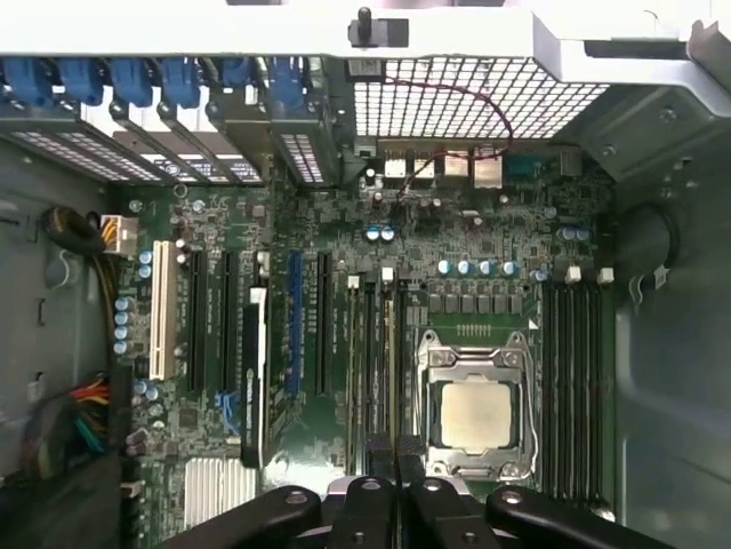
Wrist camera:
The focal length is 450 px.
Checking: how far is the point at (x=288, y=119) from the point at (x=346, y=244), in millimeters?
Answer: 117
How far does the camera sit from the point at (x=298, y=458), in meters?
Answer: 0.288
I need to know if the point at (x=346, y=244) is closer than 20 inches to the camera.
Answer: Yes.
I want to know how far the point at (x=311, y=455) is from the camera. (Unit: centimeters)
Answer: 28.8
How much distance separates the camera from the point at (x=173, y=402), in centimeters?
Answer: 29.0
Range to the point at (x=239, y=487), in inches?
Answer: 11.0
